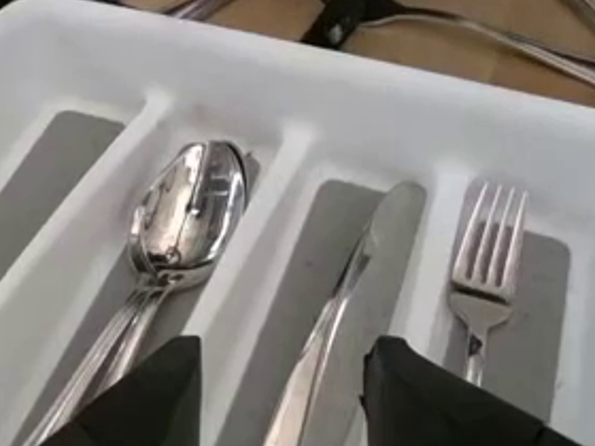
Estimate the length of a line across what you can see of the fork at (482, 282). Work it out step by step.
Physical size ≈ 2.2 cm
Edge pixels: (450, 277), (513, 288)
Apparent size = √((513 - 450)² + (288 - 277)²) = 64 px
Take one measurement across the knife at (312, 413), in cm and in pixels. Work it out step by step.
Physical size ≈ 2.2 cm
Edge pixels: (281, 398), (346, 429)
Apparent size = √((346 - 281)² + (429 - 398)²) = 72 px
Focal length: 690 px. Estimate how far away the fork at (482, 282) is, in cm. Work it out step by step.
Distance from the camera = focal length · physical size / apparent size = 690 · 2.2 / 64 = 23.7 cm
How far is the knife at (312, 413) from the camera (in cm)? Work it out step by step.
Distance from the camera = focal length · physical size / apparent size = 690 · 2.2 / 72 = 21.1 cm
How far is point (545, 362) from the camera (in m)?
0.22
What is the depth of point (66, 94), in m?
0.30
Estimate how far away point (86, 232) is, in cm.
24.4
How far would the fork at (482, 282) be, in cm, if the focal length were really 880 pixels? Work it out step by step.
Distance from the camera = focal length · physical size / apparent size = 880 · 2.2 / 64 = 30.3 cm
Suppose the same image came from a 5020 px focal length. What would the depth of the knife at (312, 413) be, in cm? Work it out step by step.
Distance from the camera = focal length · physical size / apparent size = 5020 · 2.2 / 72 = 153.4 cm
